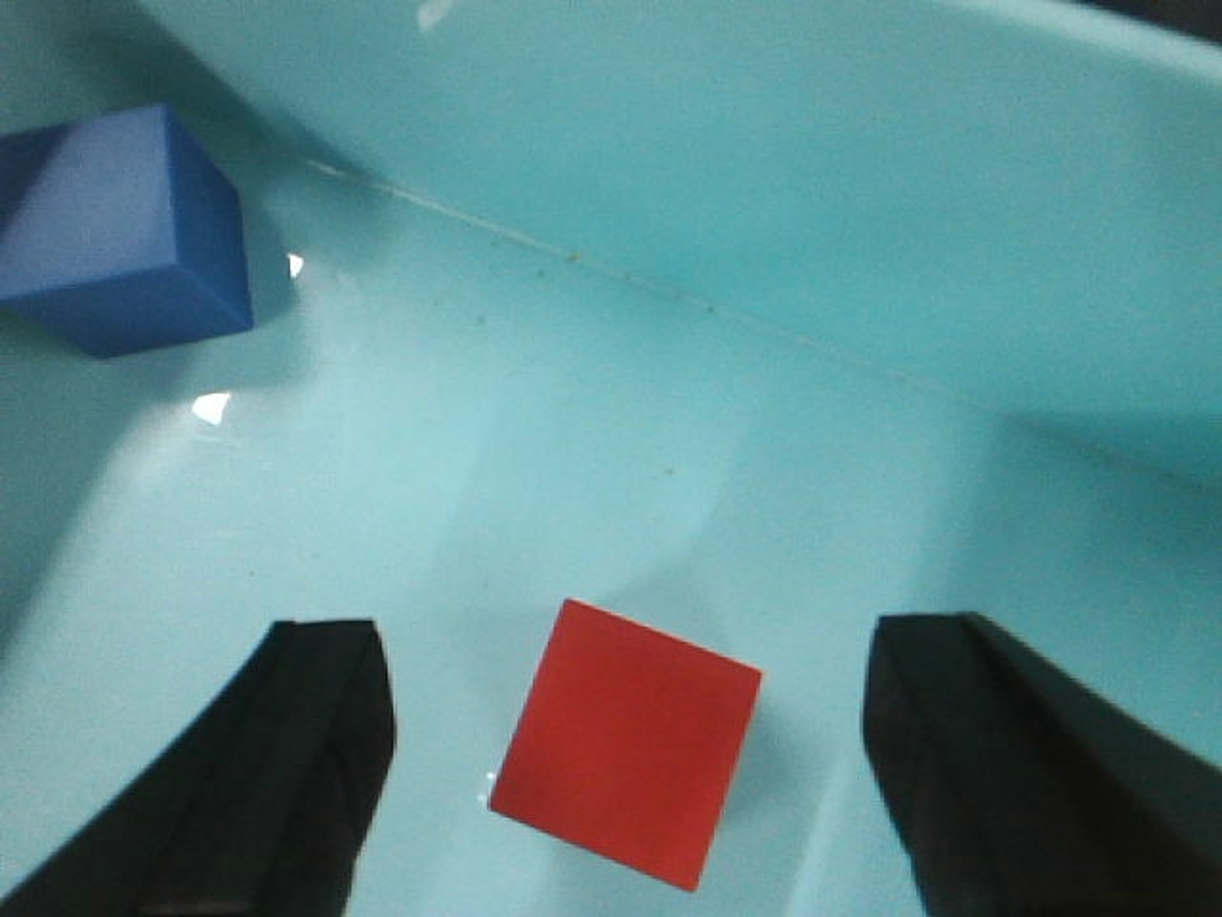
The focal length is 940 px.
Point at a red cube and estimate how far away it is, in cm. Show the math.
Location: (621, 755)
Opposite edges: (590, 849), (670, 636)
Size in the image = sqrt((670 - 590)^2 + (849 - 636)^2) = 228 px
Actual size: about 3.7 cm
Distance from the camera = focal length * actual size / size in the image = 940 * 3.7 / 228 = 15.3 cm
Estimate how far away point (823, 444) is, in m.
0.212
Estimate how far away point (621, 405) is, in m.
0.216
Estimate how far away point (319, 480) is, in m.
0.211
